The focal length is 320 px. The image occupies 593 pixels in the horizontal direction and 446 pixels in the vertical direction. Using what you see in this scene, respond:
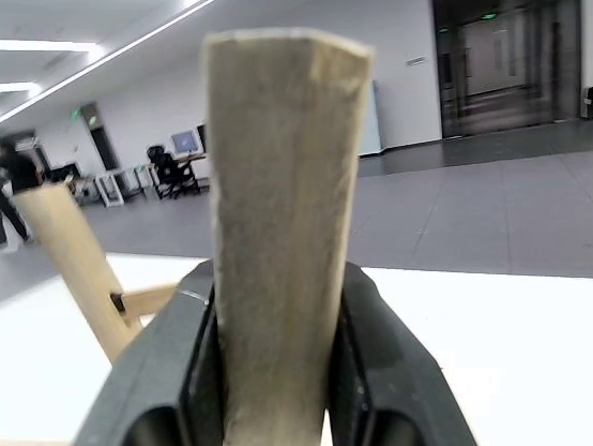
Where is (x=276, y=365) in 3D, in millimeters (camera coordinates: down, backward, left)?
(29, -64, 4)

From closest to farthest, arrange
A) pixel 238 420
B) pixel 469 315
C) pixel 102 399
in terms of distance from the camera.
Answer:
pixel 102 399 < pixel 238 420 < pixel 469 315

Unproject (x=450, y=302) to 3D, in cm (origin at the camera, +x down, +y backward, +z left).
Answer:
(8.4, -34.2, -16.0)

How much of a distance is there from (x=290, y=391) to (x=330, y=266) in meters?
0.029

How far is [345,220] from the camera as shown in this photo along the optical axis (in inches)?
2.39

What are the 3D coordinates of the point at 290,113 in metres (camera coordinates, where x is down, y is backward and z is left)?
(-0.018, -0.054, 0.001)

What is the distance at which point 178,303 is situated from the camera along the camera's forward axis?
0.205 ft

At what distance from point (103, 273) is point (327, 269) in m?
0.234

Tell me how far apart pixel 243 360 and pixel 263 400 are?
0.012 metres

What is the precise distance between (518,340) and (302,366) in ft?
0.963

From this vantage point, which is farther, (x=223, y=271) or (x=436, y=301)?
(x=436, y=301)

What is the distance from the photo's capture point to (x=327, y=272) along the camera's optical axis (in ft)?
0.199

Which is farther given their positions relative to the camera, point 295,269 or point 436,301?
point 436,301

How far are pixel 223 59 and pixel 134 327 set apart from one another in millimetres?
246

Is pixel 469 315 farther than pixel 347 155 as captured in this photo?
Yes

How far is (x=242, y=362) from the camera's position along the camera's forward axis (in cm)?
6.3

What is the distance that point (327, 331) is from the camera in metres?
0.063

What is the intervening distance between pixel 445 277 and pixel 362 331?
0.365 meters

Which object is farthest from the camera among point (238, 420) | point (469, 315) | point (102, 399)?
point (469, 315)

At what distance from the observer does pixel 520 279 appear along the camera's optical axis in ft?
1.158

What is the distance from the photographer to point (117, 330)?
9.22 inches

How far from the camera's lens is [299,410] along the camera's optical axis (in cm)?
6.9

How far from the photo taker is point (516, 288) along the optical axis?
340mm
